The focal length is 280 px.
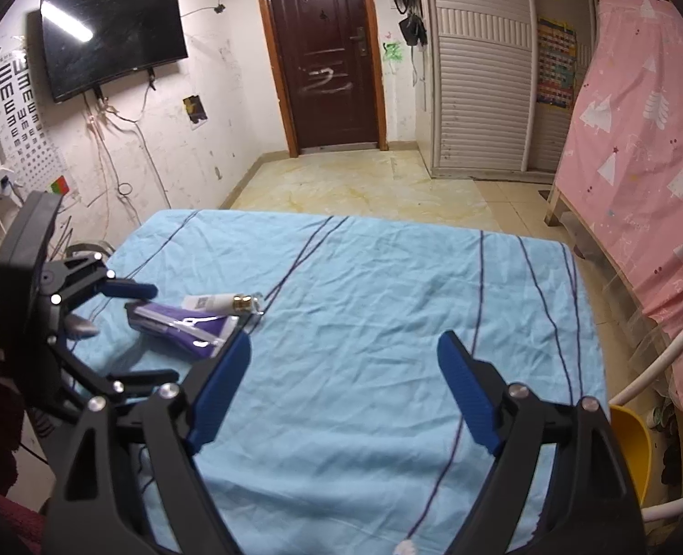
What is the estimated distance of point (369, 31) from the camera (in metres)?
1.544

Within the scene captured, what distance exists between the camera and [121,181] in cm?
90.2

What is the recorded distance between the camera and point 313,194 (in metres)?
1.880

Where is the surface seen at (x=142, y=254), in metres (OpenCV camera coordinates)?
(-0.268, -0.028, 0.308)

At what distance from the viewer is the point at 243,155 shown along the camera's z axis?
6.876 feet

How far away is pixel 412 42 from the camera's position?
1237mm

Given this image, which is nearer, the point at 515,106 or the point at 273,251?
the point at 273,251

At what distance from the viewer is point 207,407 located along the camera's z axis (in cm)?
7.3

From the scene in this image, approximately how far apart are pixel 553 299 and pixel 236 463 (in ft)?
0.875

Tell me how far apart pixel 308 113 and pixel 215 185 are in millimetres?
1102

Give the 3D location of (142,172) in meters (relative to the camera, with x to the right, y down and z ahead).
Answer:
(-0.965, -0.495, 1.033)

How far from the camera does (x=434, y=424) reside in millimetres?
144

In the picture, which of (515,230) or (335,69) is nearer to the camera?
(515,230)

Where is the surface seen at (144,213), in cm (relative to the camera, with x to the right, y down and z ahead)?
(-95.0, -29.6, 107.7)

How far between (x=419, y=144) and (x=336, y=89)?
2.804 feet

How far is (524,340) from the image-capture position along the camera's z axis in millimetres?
169

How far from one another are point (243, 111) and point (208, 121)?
60.9 cm

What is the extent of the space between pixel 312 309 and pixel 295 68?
2.446 metres

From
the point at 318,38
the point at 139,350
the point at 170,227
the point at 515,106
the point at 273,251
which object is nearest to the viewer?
the point at 139,350

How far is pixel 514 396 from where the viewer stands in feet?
0.220

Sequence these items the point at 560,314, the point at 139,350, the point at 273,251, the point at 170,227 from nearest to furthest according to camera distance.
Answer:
the point at 560,314 < the point at 139,350 < the point at 273,251 < the point at 170,227

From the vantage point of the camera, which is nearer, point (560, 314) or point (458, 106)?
point (560, 314)

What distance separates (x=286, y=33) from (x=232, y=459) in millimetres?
2607
